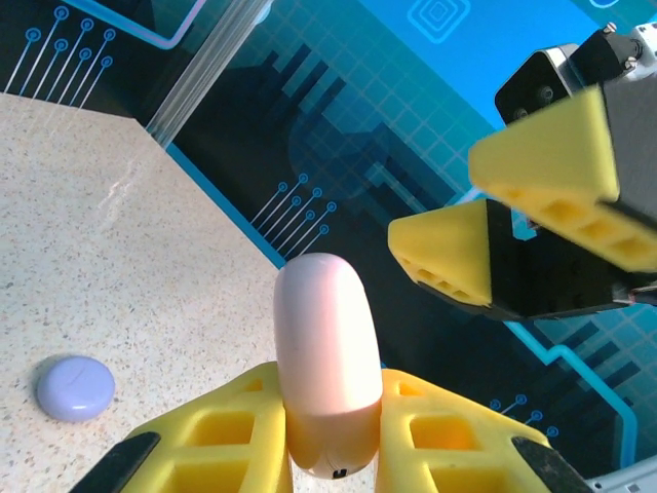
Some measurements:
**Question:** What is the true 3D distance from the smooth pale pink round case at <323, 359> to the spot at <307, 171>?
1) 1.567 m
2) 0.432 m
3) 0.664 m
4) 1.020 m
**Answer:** 3) 0.664 m

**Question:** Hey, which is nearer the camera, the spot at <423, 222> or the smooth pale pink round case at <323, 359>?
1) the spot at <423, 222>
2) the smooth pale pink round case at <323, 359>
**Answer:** 2) the smooth pale pink round case at <323, 359>

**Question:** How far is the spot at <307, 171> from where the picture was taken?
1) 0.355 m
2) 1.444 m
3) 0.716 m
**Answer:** 3) 0.716 m

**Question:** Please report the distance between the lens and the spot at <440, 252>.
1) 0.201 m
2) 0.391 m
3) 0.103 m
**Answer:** 1) 0.201 m

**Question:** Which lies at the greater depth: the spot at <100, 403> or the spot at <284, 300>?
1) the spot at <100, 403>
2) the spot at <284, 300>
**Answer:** 1) the spot at <100, 403>

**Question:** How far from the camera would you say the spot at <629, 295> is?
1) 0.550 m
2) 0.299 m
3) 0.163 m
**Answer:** 3) 0.163 m

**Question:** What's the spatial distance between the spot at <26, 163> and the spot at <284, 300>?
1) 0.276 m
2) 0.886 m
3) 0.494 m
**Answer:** 3) 0.494 m

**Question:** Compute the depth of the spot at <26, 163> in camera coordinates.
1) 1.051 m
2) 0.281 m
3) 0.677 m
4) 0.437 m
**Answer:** 4) 0.437 m

